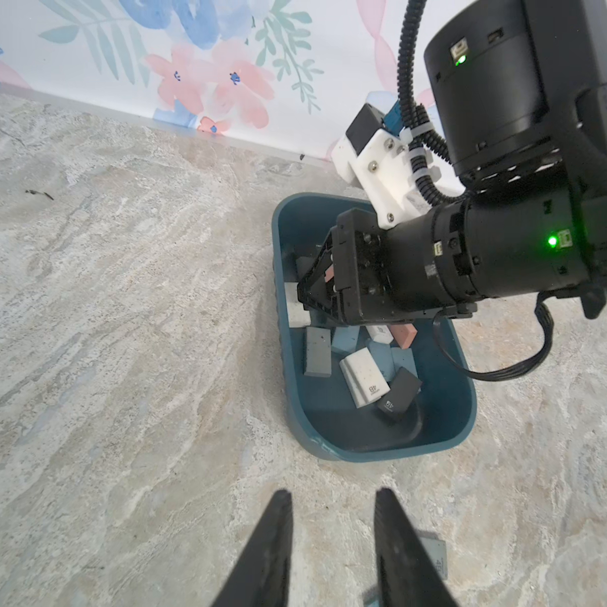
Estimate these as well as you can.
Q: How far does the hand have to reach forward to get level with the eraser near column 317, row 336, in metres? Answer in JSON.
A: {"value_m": 0.218}
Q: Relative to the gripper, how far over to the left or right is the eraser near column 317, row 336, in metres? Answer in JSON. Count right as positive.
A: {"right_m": -0.017}
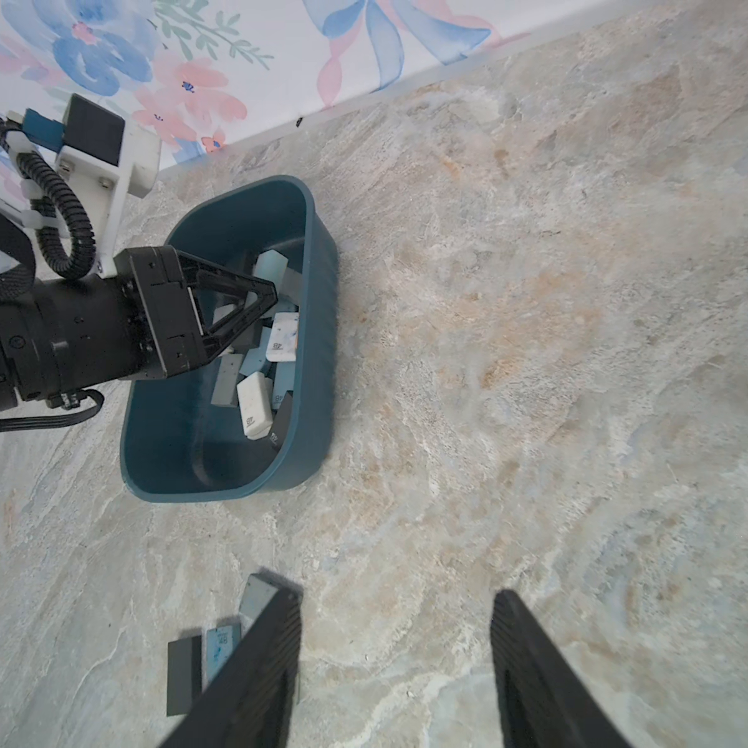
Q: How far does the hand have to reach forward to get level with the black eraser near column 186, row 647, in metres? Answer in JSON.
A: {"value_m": 0.131}
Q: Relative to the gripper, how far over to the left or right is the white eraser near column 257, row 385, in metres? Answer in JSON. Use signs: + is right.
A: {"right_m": -0.117}
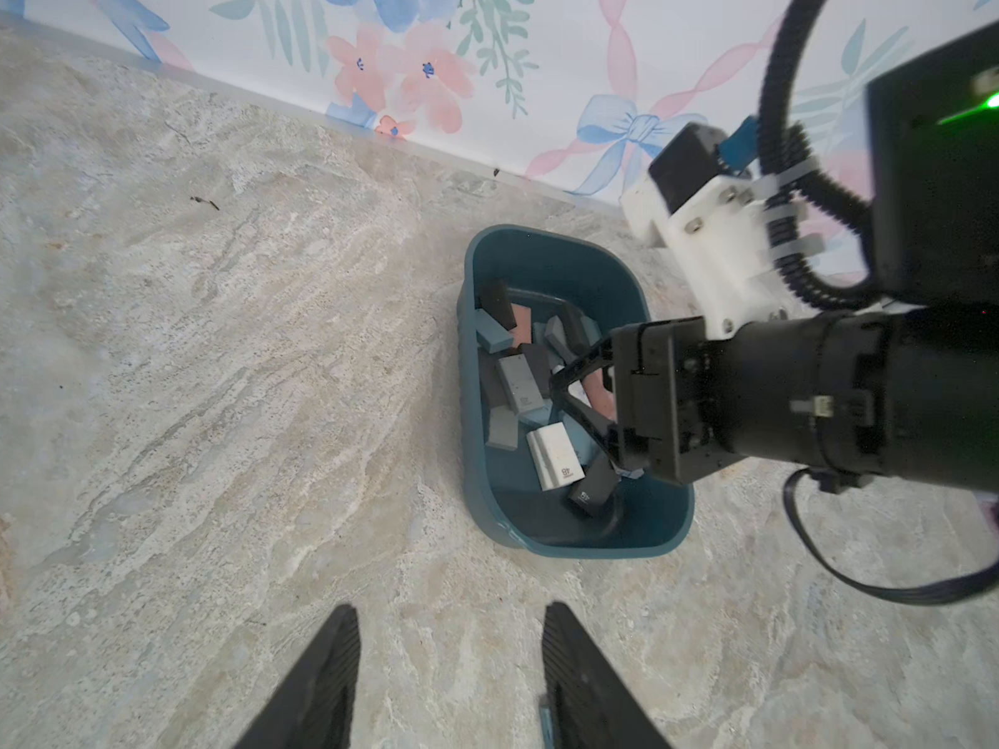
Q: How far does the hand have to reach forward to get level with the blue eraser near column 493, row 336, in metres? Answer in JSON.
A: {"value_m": 0.258}
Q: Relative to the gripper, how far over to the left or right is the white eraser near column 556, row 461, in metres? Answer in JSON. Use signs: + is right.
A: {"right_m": 0.078}
